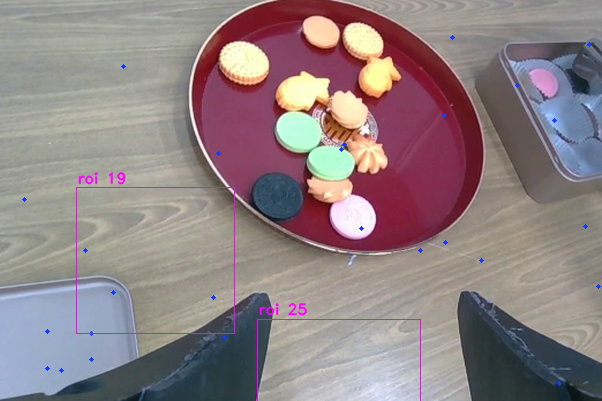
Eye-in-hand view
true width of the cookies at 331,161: 1.8 in.
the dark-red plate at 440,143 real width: 11.5 in.
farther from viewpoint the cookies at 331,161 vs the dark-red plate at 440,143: The dark-red plate.
